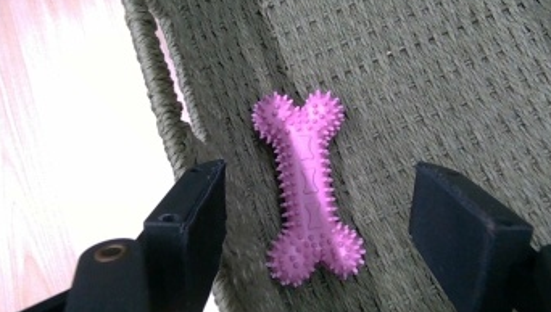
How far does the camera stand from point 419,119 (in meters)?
0.23

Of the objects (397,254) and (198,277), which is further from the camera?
(397,254)

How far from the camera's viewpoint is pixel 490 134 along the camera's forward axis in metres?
0.23

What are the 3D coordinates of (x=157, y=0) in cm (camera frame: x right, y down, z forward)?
(-6.4, -8.4, 19.1)

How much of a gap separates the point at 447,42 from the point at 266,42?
0.13m

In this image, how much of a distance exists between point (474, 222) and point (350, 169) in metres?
0.16

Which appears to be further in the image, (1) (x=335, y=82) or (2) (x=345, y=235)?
(1) (x=335, y=82)

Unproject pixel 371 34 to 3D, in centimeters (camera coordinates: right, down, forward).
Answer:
(7.0, -8.8, 25.3)

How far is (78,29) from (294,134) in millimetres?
217

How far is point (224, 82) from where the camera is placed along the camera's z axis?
10.26 inches

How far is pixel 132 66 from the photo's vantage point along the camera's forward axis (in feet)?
0.93

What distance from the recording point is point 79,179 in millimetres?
272

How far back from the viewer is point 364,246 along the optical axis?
225 mm

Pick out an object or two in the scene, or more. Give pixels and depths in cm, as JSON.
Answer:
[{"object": "pink spiky bone toy", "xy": [311, 187], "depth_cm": 20.6}]

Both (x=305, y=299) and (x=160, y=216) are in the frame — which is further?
(x=305, y=299)

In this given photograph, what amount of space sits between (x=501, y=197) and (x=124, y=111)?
275 mm

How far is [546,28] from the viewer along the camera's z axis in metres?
0.23

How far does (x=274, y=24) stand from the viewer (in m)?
0.26
